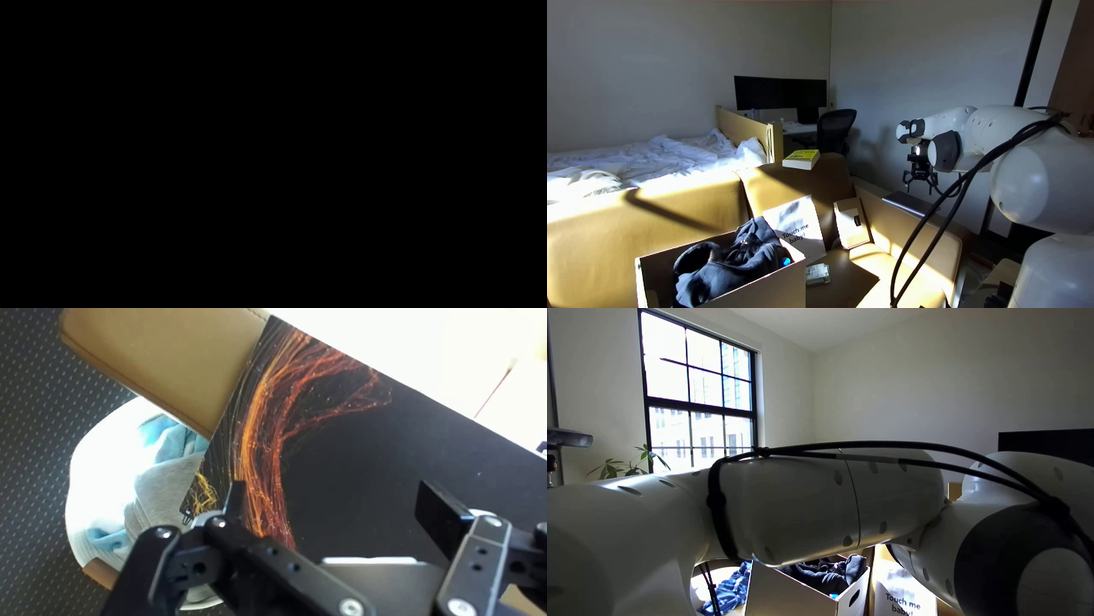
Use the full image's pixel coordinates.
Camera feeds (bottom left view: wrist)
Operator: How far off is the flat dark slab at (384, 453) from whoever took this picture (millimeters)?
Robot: About 204 mm.
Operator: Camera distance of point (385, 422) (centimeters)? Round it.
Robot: About 20 cm.
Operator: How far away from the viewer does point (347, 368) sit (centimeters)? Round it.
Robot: About 20 cm.
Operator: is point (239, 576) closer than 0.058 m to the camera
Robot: No.
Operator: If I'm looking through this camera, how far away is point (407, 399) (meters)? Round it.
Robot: About 0.20 m.
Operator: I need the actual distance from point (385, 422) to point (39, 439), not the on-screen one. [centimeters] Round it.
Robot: About 107 cm.
